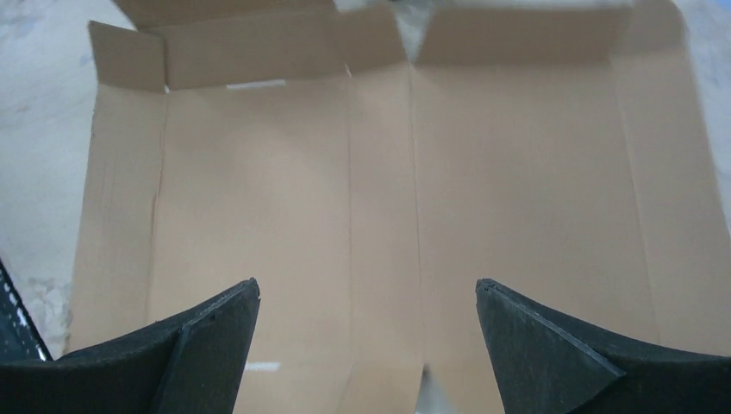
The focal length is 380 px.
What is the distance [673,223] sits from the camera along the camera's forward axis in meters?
0.314

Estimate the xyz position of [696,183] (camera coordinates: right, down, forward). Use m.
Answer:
(0.284, -0.024, 0.323)

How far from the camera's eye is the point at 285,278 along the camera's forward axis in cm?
33.0

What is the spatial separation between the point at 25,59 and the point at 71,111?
113 millimetres

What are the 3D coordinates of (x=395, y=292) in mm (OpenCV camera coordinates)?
(19, 69, 316)

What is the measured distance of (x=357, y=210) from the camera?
343mm

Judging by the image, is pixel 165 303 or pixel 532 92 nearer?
pixel 165 303

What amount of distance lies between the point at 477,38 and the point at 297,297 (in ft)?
0.997

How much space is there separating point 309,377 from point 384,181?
0.180 metres

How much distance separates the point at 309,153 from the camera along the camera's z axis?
1.202 feet

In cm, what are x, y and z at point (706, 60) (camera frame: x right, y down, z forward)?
(32.7, -14.7, 36.2)

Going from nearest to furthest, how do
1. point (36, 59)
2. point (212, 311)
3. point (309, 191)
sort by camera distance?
1. point (212, 311)
2. point (309, 191)
3. point (36, 59)

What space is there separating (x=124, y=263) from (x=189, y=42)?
0.235m

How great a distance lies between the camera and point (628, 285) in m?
0.301

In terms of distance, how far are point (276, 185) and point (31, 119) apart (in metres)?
0.306

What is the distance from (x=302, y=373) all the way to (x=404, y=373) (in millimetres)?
83

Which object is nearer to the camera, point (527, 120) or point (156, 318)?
point (156, 318)

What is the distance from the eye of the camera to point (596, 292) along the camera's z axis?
30.2cm

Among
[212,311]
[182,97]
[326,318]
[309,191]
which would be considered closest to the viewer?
[212,311]

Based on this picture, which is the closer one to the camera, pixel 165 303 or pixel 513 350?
pixel 513 350

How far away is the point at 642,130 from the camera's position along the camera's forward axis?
1.128 ft

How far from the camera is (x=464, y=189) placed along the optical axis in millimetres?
340

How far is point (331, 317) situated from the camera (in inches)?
12.39
